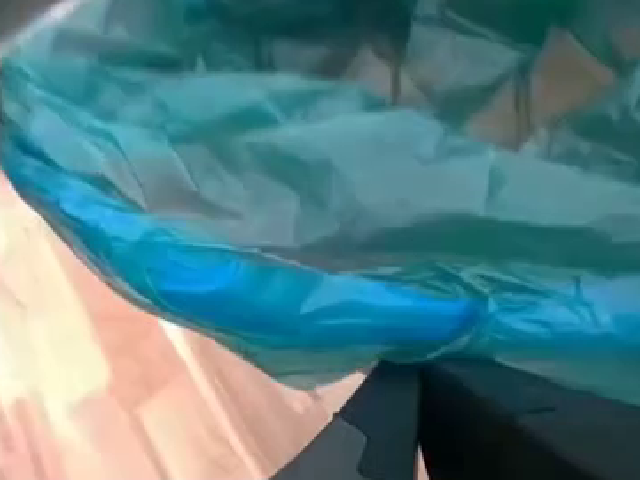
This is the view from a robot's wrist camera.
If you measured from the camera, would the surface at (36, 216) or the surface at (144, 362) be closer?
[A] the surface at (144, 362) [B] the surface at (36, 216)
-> A
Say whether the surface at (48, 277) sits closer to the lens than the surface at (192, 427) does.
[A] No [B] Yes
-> A
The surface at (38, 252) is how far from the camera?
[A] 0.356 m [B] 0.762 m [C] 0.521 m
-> C
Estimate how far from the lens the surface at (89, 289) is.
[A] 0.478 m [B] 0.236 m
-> A
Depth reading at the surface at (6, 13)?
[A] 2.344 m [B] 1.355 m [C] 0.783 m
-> A
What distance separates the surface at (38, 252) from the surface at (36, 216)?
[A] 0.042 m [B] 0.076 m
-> A
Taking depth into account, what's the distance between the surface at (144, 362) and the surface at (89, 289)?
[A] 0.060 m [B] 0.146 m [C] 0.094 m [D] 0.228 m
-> C
